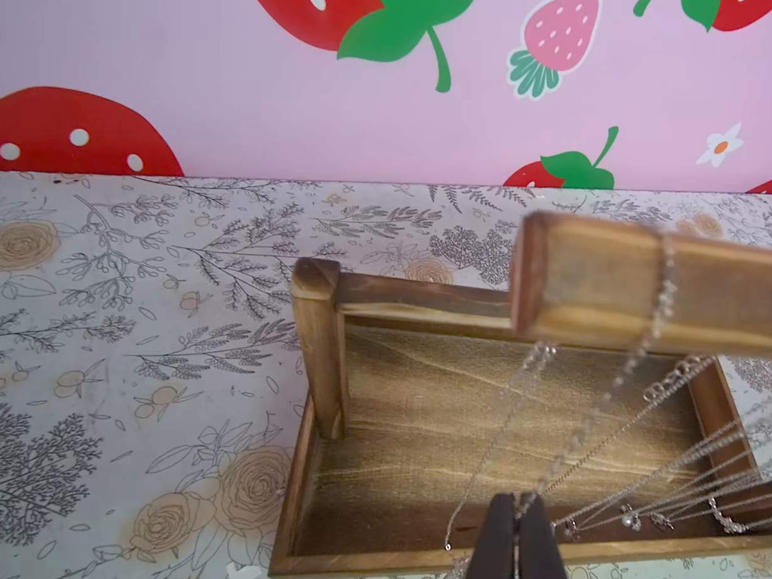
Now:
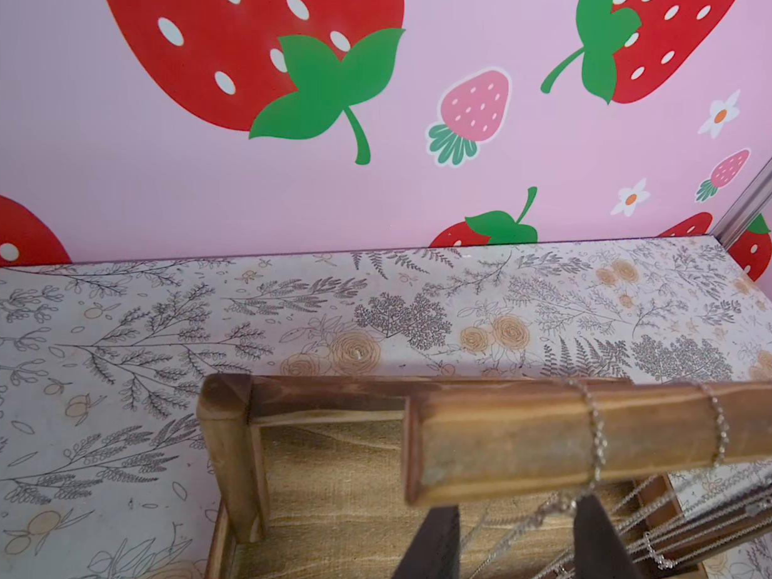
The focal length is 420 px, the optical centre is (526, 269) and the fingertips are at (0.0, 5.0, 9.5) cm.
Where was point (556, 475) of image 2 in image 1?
[698, 325]
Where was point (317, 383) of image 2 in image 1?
[399, 281]
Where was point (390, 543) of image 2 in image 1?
[457, 459]
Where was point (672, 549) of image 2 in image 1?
[743, 508]
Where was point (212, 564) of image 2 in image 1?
[300, 449]
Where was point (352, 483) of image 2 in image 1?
[424, 399]
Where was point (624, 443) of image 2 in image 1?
out of view
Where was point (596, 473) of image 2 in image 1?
[744, 336]
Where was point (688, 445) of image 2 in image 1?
out of view
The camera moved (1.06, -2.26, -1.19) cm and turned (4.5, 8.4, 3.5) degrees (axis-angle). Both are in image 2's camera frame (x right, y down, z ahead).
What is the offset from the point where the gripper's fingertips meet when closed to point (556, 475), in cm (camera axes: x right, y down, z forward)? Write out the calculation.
Same point in image 1: (698, 325)
Lens distortion: small, but non-square pixels can throw off triangulation
Estimated depth ≈ 7.3 cm
Right of the camera ≈ 0.5 cm
Down from the camera ≈ 3.4 cm
From the fingertips = (right, down, depth) - fingertips = (0.5, 3.4, 7.3) - (0.0, 5.0, 9.5) = (0.5, -1.6, -2.2) cm
Would the fingertips close on that exact spot? no
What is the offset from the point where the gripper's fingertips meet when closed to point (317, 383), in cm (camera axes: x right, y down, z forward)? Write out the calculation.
Same point in image 1: (399, 281)
Lens distortion: small, but non-square pixels can throw off triangulation
Estimated depth ≈ 16.5 cm
Right of the camera ≈ -8.2 cm
Down from the camera ≈ 4.2 cm
From the fingertips = (right, down, depth) - fingertips = (-8.2, 4.2, 16.5) - (0.0, 5.0, 9.5) = (-8.2, -0.8, 7.0) cm
Would the fingertips close on that exact spot? no
